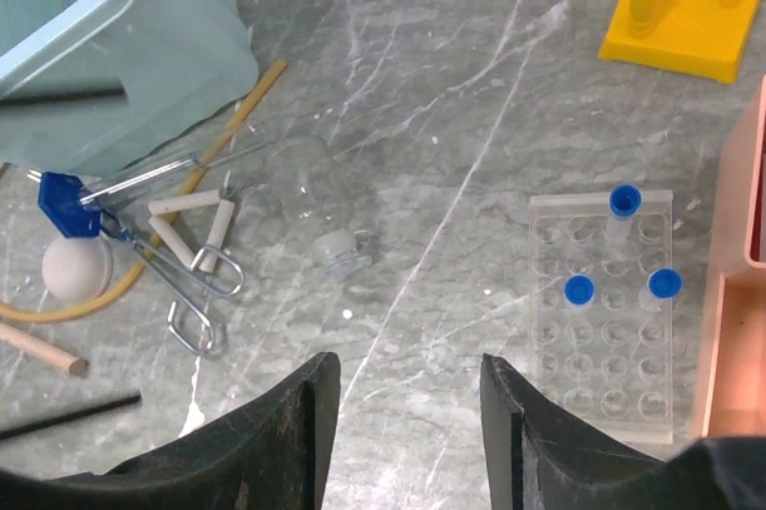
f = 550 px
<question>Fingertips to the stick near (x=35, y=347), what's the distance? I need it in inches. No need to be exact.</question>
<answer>roughly 17 in</answer>
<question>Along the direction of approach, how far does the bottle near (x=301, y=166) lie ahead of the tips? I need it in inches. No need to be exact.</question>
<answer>roughly 9 in</answer>
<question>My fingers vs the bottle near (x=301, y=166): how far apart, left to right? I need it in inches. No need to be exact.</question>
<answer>3 in left</answer>
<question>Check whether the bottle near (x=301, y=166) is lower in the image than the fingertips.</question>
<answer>no</answer>
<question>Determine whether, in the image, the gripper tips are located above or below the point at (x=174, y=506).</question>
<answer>above</answer>
